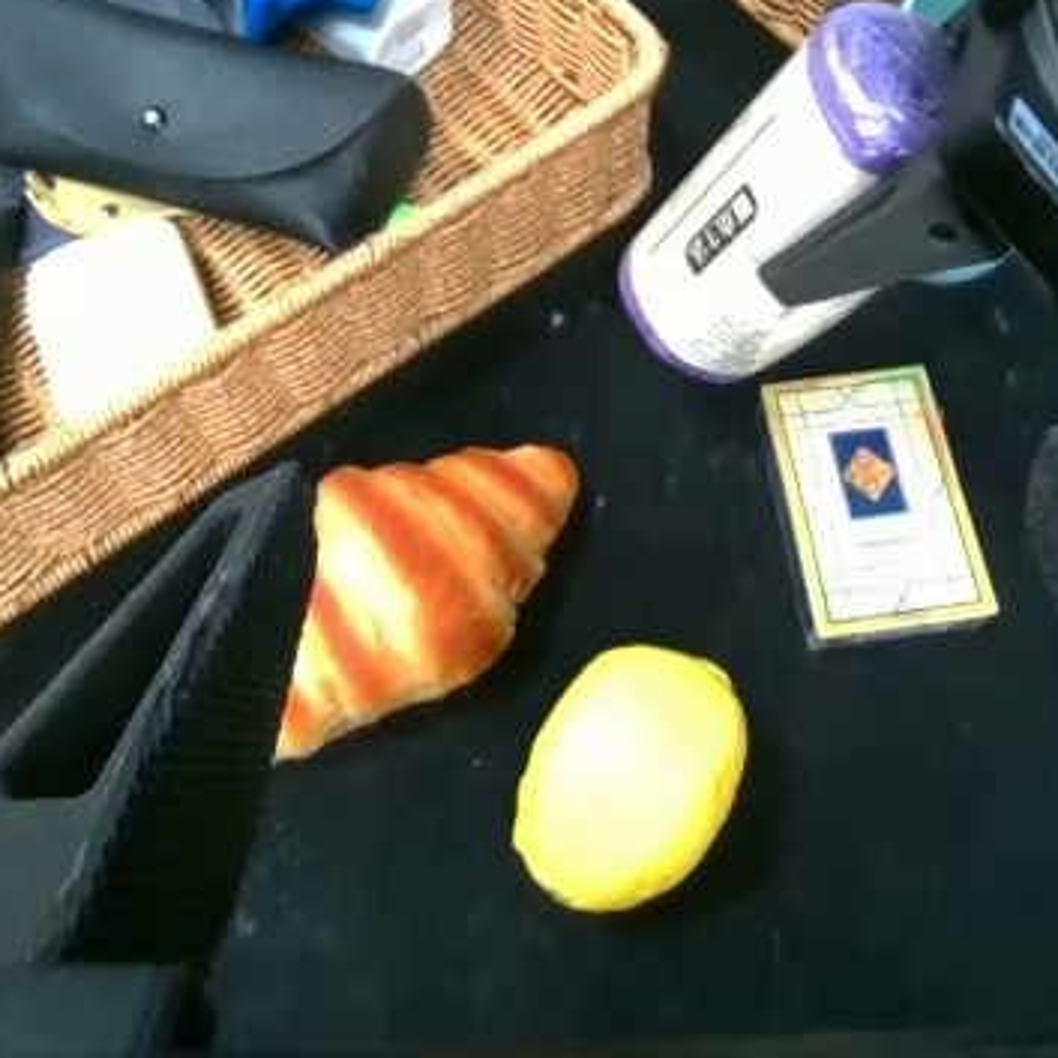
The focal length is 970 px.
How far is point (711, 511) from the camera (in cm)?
35.5
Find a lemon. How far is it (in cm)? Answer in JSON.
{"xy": [627, 774], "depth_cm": 26.5}
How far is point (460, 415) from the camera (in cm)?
37.3
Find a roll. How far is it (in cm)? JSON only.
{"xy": [807, 175], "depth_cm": 25.4}
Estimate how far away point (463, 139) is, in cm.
41.7
